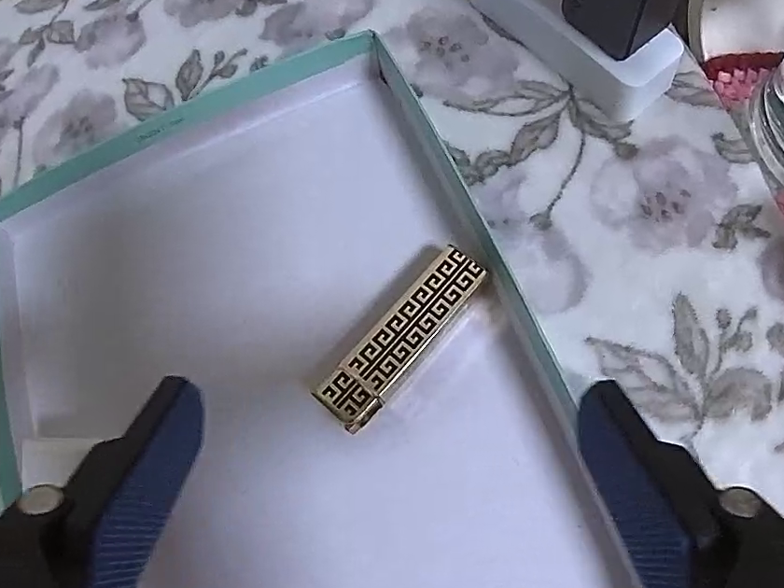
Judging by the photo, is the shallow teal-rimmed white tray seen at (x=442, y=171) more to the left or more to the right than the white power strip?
left
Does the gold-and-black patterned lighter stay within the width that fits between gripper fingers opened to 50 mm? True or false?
True.
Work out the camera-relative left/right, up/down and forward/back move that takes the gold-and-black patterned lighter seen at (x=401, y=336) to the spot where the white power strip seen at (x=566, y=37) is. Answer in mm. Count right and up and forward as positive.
[+80, +130, +44]
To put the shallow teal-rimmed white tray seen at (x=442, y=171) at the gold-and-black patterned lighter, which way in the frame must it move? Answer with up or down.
down
